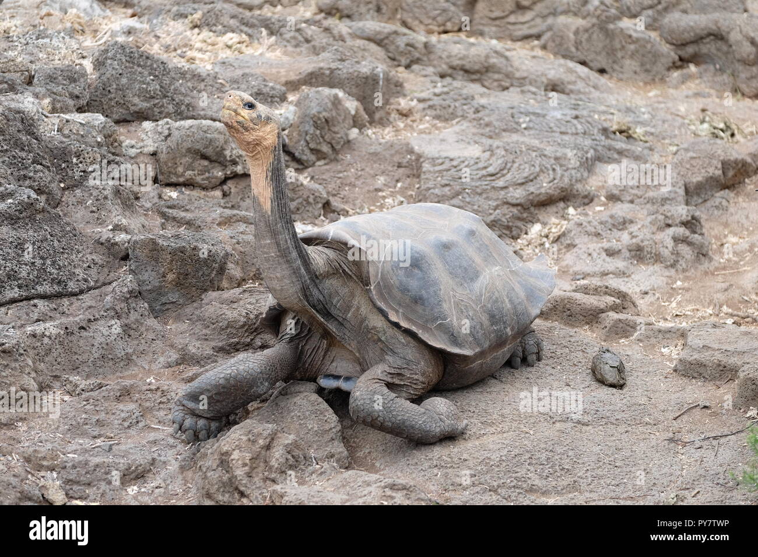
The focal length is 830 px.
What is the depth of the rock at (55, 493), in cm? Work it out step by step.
Endpoints: (40, 492), (65, 492)
True size ~ 10.6 cm
Size in the image = 65 - 40 = 25 px
Distance = focal length * true size / size in the image = 830 * 10.6 / 25 = 351.9 cm
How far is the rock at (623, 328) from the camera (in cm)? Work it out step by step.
Endpoints: (595, 323), (651, 323)
True size ~ 36.8 cm
Size in the image = 651 - 595 = 56 px
Distance = focal length * true size / size in the image = 830 * 36.8 / 56 = 545.4 cm
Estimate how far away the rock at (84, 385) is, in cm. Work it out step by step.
Endpoints: (60, 379), (108, 384)
True size ~ 25.8 cm
Size in the image = sqrt((108 - 60)**2 + (384 - 379)**2) = 48 px
Distance = focal length * true size / size in the image = 830 * 25.8 / 48 = 446.1 cm
